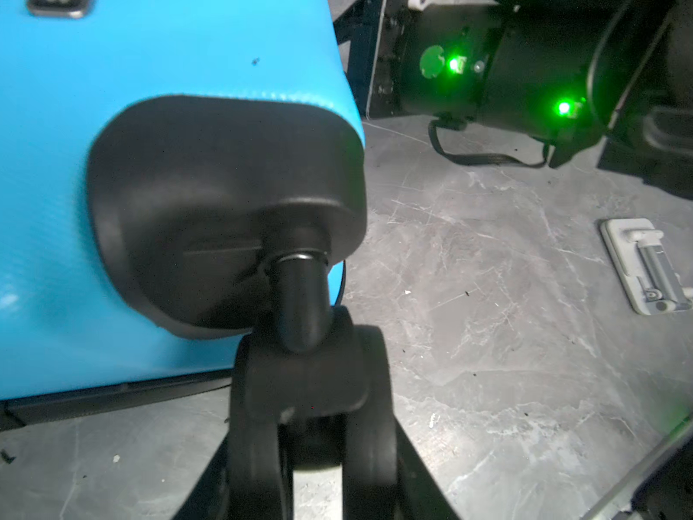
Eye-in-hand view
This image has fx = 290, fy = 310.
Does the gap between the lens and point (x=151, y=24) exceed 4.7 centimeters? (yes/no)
Yes.

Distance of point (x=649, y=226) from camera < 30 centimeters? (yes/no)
No.

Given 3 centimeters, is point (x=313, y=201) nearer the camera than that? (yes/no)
No.

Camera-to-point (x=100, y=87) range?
It's about 6.8 centimeters away.

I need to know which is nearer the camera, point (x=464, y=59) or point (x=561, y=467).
Closer: point (x=464, y=59)

